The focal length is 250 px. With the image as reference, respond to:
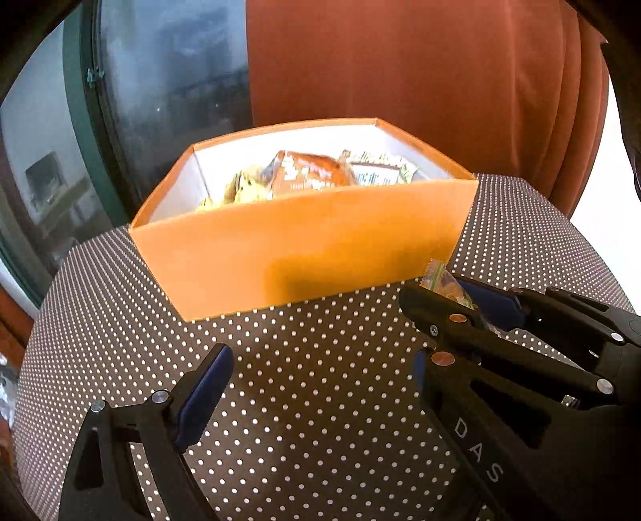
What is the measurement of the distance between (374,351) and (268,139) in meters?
0.308

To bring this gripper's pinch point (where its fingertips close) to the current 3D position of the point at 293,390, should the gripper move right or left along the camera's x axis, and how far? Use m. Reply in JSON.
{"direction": "left", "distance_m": 0.023}

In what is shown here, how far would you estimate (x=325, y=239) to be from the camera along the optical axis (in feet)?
0.609

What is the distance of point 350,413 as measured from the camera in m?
0.162

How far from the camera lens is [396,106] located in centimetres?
33.4

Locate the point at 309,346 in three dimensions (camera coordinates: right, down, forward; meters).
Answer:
(-0.012, 0.060, 0.201)

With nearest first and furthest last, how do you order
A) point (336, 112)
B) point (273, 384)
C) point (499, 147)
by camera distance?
point (273, 384) → point (336, 112) → point (499, 147)

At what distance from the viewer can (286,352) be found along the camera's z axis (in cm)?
19.8

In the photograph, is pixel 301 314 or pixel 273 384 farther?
pixel 301 314

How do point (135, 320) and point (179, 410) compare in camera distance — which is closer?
point (179, 410)

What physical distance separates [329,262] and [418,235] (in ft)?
0.281

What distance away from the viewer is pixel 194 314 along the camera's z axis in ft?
0.701

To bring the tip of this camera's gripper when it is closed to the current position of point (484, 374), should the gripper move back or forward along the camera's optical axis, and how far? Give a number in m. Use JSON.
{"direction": "back", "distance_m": 0.073}

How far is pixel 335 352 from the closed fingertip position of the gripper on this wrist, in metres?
0.074

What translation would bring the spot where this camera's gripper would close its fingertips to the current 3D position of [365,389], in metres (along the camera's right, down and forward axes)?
(0.033, 0.054, 0.044)

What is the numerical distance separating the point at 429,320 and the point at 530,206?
1.678 feet

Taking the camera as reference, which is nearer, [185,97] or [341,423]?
[341,423]

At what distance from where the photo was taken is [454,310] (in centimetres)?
9.1

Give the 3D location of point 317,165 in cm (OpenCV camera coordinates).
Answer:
(-0.6, -10.1, 21.0)

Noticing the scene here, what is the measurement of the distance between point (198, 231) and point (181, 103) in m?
0.475

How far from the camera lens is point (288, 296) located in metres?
0.225

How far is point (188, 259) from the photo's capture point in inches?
6.58

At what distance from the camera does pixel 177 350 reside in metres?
0.198

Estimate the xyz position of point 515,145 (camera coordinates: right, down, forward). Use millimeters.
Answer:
(474, -322, 405)

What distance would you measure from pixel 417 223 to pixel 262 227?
0.127m

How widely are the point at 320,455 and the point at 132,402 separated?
7.01 inches

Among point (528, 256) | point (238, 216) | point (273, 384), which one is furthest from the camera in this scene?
point (528, 256)
